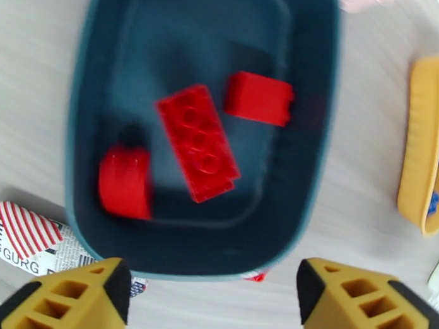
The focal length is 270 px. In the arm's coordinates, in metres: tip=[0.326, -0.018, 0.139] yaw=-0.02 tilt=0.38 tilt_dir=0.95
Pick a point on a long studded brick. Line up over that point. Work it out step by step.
Long studded brick: at (198, 143)
Where the gripper would land: (172, 181)
Gap right in the image: about 0.013 m
Gap up in the image: about 0.038 m
Image right, in the arm's axes = (cos(yaw), sin(yaw)) = (cos(-0.02), sin(-0.02)) = (1.000, -0.020)
Image up, in the arm's axes = (-sin(yaw), cos(yaw)) = (0.020, 1.000)
Move = gap right * image right + gap up * image up = 0.013 * (1.000, -0.020) + 0.038 * (0.020, 1.000) = (0.014, 0.038) m
Target = tip + move = (0.326, -0.018) + (0.014, 0.038) = (0.340, 0.020) m
Length of the move = sqrt(0.014^2 + 0.038^2) = 0.040 m
Lined up before the move (within 0.02 m)? 0.040 >= 0.02, so no
